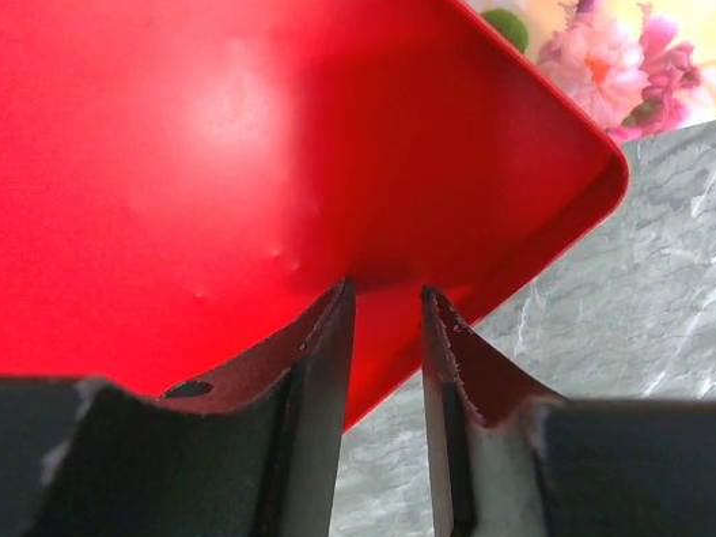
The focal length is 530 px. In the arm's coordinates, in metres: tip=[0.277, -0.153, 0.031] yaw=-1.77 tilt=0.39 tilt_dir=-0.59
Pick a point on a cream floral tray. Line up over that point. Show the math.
Cream floral tray: at (671, 14)
Spot straight below the gripper: (382, 266)
Gap right in the image ≈ 0.077 m
Gap up in the image ≈ 0.071 m
Image right, in the arm's axes = (cos(yaw), sin(yaw)) = (cos(-1.77), sin(-1.77)) = (-0.198, -0.980)
Image up, in the arm's axes = (-sin(yaw), cos(yaw)) = (0.980, -0.198)
Move = gap right × image right + gap up × image up = 0.077 × (-0.198, -0.980) + 0.071 × (0.980, -0.198) = (0.054, -0.090) m
New position = tip + move = (0.277, -0.153) + (0.054, -0.090) = (0.331, -0.243) m
Length of the move = √(0.054² + (-0.090)²) = 0.105 m
Lined up to begin with (within 0.02 m)? 0.105 ≥ 0.02, so no
